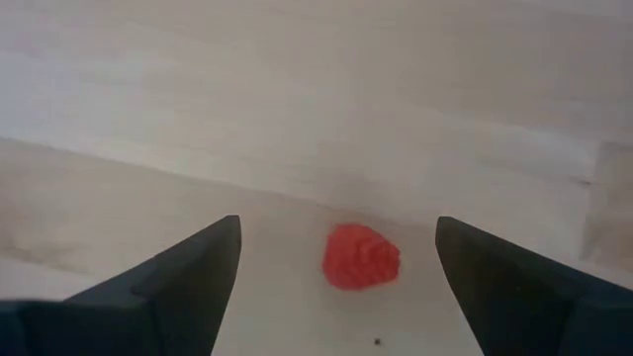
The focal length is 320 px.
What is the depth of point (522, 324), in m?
0.068
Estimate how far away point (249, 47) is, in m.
0.143
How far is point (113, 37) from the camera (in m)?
0.146
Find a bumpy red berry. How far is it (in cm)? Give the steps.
Pixel: (361, 256)
Opposite edges: (323, 257), (400, 257)
Size in the image = 400 - 323 = 77 px
Actual size ≈ 3.1 cm
Depth = focal length × actual size / size in the image = 320 × 3.1 / 77 = 12.9 cm
